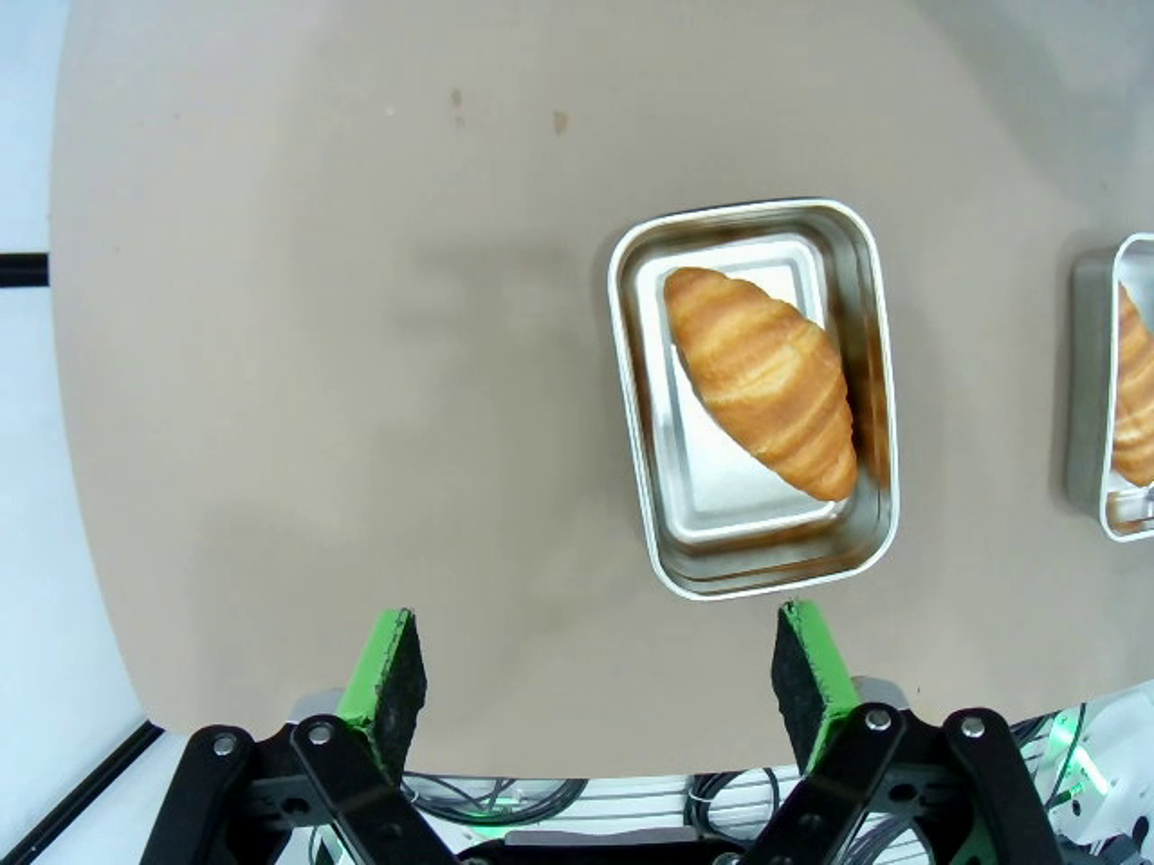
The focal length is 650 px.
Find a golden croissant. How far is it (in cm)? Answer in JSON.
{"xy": [763, 368], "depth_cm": 29.3}
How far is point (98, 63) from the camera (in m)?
0.315
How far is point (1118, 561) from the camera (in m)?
0.354
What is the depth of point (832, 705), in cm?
9.5
